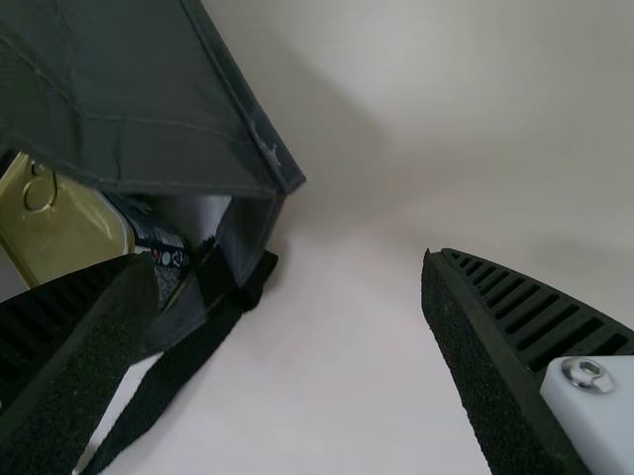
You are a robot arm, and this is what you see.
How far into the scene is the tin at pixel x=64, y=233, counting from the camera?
17.9 centimeters from the camera.
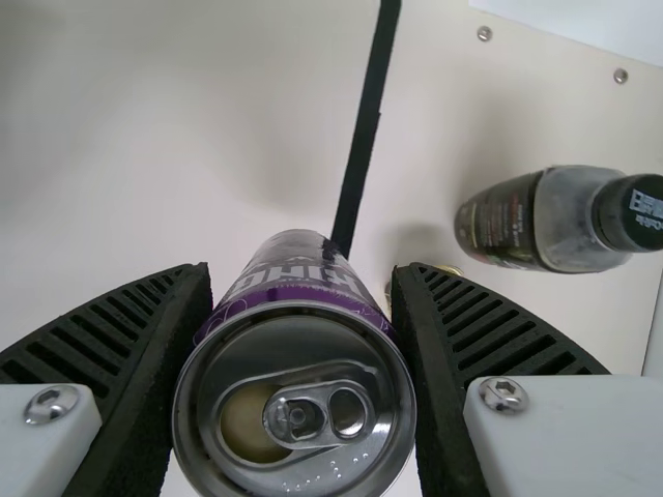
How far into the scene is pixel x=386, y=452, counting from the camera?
8.8 centimeters from the camera.
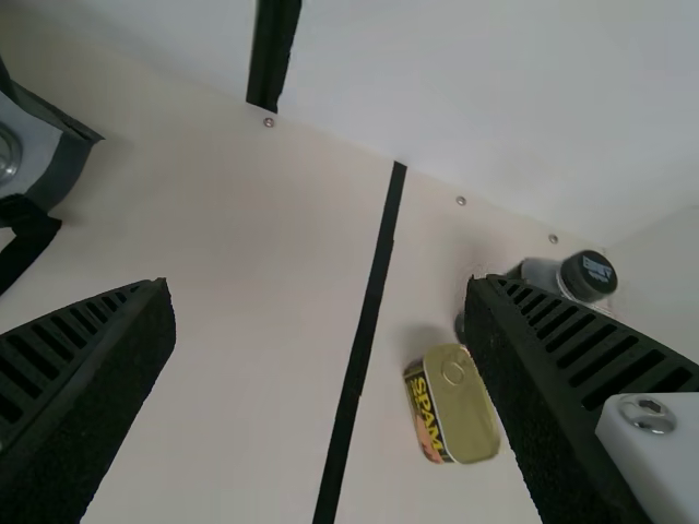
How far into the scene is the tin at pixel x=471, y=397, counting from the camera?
37.8 centimeters from the camera.
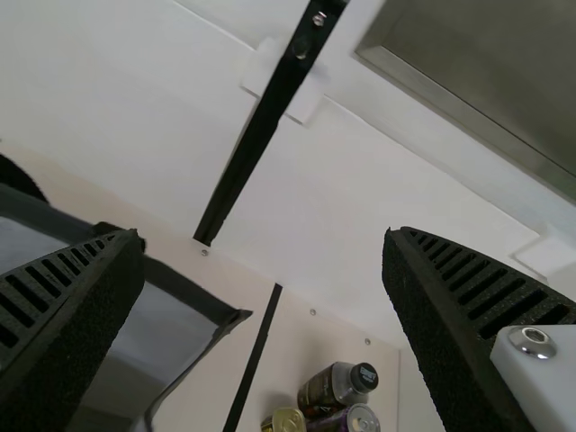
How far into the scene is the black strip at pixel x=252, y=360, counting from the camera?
62.3 centimeters from the camera.
